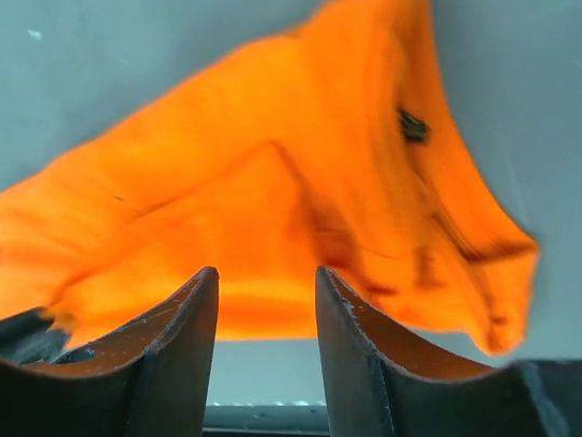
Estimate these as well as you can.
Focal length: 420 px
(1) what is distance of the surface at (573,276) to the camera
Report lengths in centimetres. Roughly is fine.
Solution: 19 cm
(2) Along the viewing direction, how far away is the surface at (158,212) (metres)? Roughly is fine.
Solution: 0.26 m
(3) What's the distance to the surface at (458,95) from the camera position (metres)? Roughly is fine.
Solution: 0.19 m
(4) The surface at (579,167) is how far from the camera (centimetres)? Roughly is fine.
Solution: 18 cm
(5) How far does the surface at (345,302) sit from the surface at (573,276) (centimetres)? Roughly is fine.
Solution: 14 cm
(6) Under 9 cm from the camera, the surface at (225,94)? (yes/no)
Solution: No
